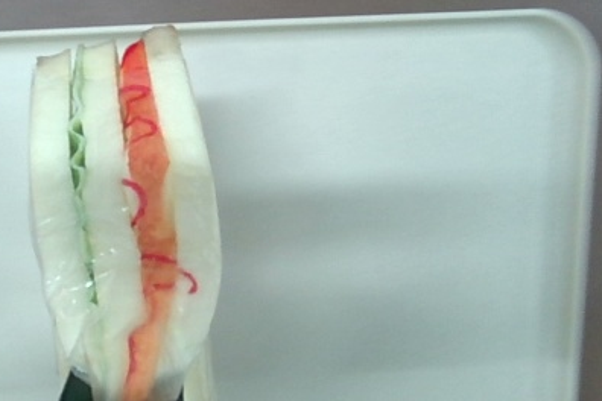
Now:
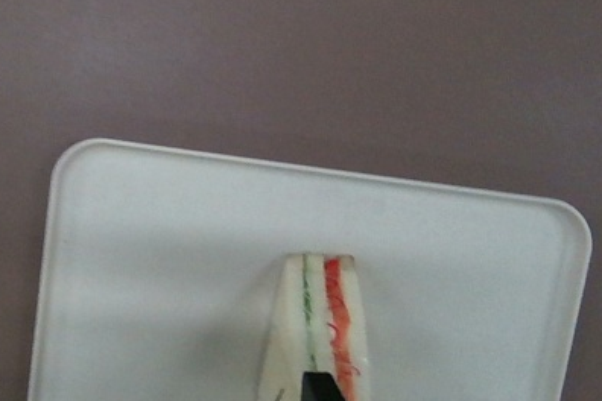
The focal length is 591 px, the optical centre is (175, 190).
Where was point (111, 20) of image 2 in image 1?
out of view
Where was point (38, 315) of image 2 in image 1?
out of view
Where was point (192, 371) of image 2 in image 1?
hidden
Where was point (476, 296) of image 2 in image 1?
[450, 164]
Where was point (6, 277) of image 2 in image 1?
out of view
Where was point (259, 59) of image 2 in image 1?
out of view
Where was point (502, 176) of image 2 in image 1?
out of view
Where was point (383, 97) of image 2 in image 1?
out of view
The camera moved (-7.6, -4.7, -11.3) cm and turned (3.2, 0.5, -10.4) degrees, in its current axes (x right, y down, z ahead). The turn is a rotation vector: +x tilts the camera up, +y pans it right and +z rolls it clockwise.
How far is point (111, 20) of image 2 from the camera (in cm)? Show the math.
Match in image 1: out of view, so can't triangulate
Depth ~ 40.4 cm
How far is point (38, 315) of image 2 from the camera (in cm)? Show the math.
Match in image 1: out of view, so can't triangulate
Depth ~ 42.2 cm
